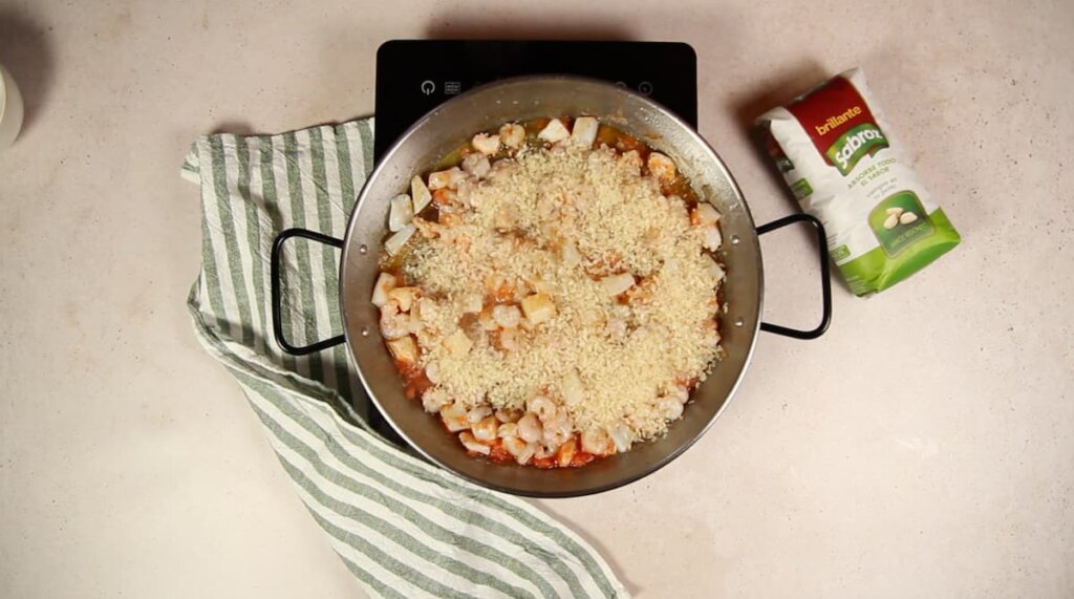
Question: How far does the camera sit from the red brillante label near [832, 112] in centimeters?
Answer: about 107.7 cm

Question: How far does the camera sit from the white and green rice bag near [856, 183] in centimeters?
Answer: about 107.4 cm

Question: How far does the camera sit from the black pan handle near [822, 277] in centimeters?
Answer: about 105.9 cm

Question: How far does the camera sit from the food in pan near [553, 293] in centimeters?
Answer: about 104.7 cm

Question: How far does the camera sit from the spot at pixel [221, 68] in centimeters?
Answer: about 115.6 cm

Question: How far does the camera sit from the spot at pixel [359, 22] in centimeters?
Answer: about 115.9 cm

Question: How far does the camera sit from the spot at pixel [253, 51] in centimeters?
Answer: about 115.7 cm

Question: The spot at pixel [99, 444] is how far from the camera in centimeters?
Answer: about 114.4 cm

